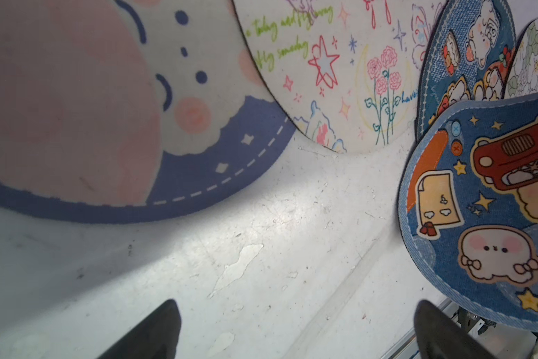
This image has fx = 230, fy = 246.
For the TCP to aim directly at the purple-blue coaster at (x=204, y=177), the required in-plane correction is 1.9 in left and 1.4 in up.
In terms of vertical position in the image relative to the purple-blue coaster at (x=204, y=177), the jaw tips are further down.
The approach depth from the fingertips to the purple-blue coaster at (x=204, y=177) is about 1.7 in.
